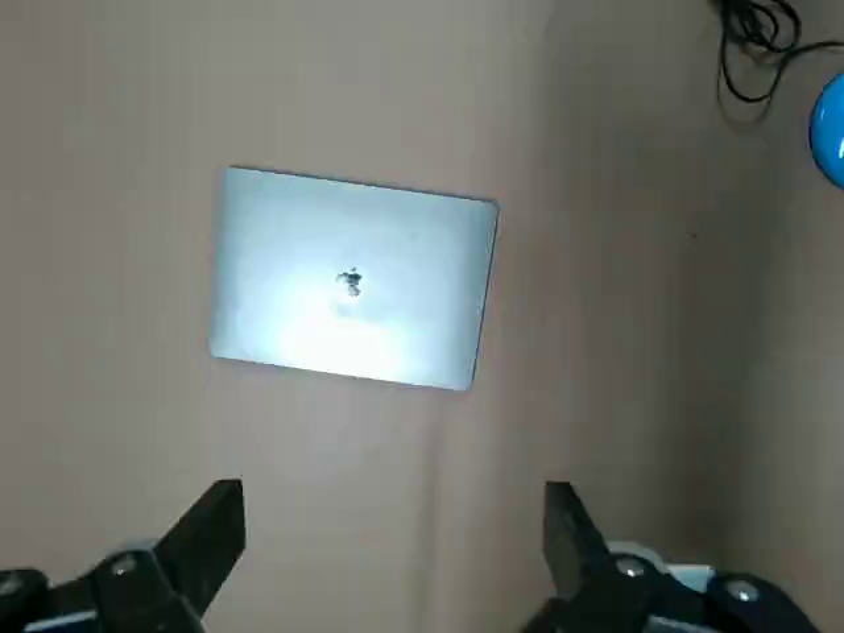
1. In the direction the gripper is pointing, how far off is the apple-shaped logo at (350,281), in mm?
Approx. 431 mm.
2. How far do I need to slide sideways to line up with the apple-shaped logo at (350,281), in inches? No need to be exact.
Left by 3 in.
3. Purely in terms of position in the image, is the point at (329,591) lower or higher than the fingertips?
Lower.
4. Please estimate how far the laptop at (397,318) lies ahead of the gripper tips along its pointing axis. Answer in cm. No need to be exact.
Approx. 43 cm.
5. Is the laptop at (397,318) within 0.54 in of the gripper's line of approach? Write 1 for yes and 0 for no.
0
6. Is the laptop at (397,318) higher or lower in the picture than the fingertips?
Higher.
